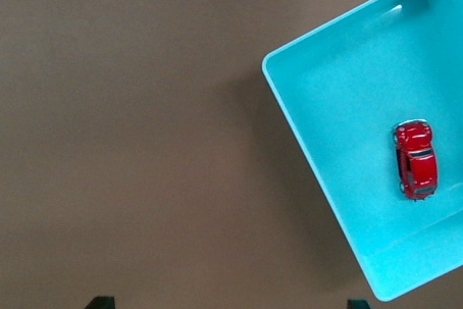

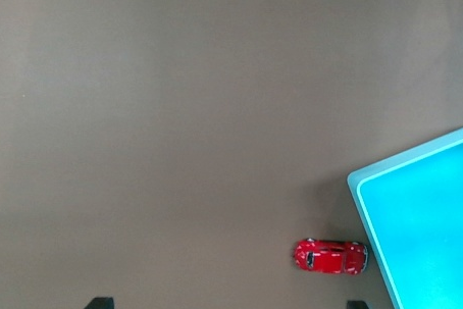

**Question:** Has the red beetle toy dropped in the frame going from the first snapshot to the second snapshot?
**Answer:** yes

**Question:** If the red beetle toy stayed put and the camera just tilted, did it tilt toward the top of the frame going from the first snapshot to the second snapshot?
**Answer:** yes

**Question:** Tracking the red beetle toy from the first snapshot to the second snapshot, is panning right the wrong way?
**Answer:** yes

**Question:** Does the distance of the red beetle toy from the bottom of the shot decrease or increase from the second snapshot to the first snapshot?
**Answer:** increase

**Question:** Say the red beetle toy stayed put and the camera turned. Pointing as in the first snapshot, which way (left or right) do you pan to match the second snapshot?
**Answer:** right

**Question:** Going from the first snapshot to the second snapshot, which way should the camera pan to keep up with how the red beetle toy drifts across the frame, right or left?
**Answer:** left

